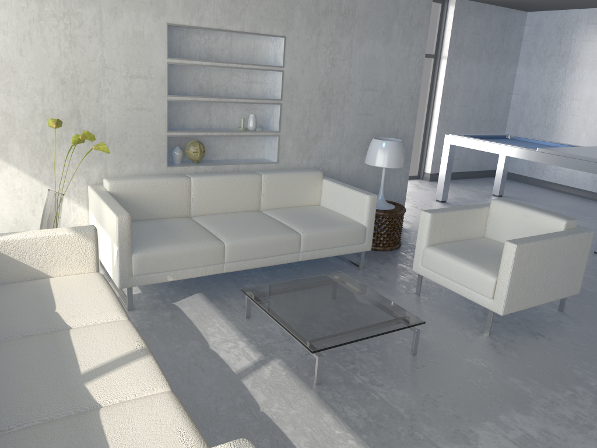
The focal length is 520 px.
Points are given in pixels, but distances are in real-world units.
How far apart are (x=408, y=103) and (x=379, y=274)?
1.81 meters

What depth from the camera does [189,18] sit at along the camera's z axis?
11.7ft

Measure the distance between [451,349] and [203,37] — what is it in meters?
2.79

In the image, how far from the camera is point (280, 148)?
4.24m

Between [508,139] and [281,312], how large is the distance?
4877 mm

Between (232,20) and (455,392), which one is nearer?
(455,392)

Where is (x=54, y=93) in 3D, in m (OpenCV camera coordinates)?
(-1.54, -0.83, 3.26)

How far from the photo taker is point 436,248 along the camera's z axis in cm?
341

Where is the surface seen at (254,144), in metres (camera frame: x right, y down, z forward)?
(-0.37, -0.67, 4.34)

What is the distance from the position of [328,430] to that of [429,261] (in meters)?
1.58

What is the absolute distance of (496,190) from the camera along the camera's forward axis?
6.91 metres

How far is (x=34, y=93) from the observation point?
126 inches

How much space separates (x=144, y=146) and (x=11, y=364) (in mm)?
2116

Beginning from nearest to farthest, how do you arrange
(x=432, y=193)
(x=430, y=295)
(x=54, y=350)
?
(x=54, y=350)
(x=430, y=295)
(x=432, y=193)

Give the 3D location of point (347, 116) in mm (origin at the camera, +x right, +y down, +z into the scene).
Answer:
(424, -931, 4498)

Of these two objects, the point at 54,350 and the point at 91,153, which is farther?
the point at 91,153

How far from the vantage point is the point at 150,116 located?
3613 mm

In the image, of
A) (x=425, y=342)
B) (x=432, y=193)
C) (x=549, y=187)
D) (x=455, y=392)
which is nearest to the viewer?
(x=455, y=392)

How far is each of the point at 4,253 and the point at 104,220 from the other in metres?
0.76

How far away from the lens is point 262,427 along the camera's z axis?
7.08 ft

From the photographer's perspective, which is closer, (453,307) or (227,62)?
(453,307)

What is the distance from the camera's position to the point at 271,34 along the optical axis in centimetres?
391

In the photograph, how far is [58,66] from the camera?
3.23 meters
